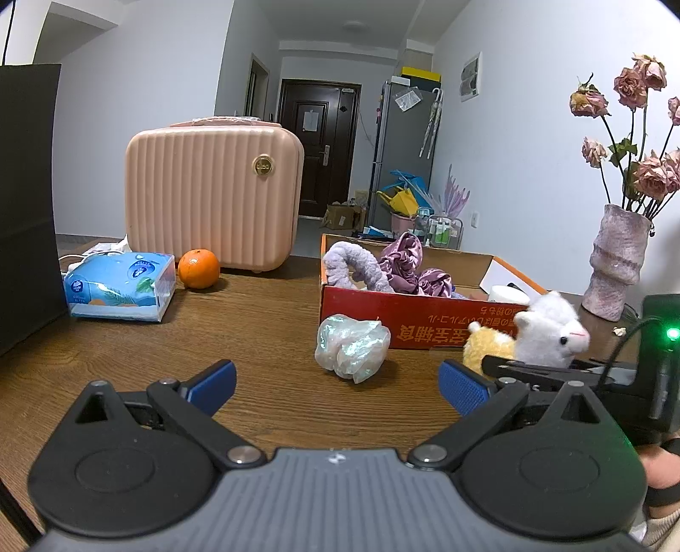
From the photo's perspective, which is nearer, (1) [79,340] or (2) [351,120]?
(1) [79,340]

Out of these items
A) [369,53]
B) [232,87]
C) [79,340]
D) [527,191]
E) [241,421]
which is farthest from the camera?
[369,53]

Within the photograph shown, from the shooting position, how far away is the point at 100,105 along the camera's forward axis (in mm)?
2065

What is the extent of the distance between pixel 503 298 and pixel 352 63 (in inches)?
184.34

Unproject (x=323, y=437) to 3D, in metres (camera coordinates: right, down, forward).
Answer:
(-0.012, 0.116, 0.222)

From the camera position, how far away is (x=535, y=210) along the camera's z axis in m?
1.146

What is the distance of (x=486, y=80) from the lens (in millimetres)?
1545

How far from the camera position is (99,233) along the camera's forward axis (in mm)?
2575

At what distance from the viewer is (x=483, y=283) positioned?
21.92 inches

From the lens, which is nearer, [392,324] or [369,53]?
[392,324]

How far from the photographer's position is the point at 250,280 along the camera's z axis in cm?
48.3

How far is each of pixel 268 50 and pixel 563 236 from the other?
386.1 centimetres

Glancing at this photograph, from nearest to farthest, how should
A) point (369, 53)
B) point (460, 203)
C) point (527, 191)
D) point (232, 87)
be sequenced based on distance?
1. point (527, 191)
2. point (460, 203)
3. point (232, 87)
4. point (369, 53)

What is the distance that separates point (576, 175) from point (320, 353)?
113.5cm

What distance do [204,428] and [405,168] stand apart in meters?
3.029

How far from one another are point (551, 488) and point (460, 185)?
7.490 ft

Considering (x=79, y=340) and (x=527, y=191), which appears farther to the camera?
(x=527, y=191)

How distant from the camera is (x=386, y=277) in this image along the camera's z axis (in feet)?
1.095

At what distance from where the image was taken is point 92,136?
217.3cm

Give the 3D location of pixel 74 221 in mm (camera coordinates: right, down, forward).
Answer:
(-2854, -679, 2506)

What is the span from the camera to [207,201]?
0.444 meters

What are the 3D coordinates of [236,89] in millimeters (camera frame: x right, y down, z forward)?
(-981, -1873, 2530)

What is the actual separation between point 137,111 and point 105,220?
1.131 metres
